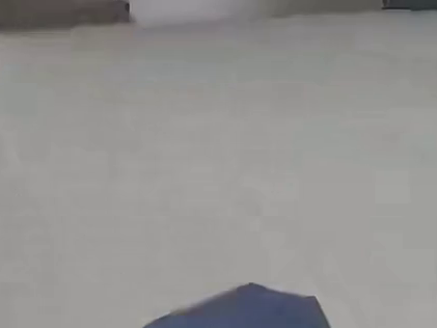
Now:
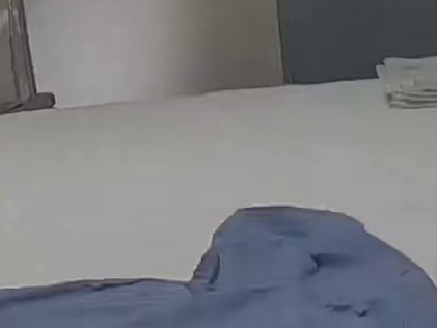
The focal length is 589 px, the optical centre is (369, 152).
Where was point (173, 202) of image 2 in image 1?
[235, 195]
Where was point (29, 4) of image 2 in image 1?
out of view
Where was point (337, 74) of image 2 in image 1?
out of view
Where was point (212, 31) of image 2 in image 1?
out of view
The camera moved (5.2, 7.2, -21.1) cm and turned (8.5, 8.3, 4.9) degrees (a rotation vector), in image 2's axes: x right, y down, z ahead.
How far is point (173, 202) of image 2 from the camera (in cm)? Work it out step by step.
Match in image 1: (235, 195)
Lens distortion: too large to triangulate
Estimated depth: about 73.2 cm
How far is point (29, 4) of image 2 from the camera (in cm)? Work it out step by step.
Match in image 1: out of view, so can't triangulate
Estimated depth: about 272.4 cm
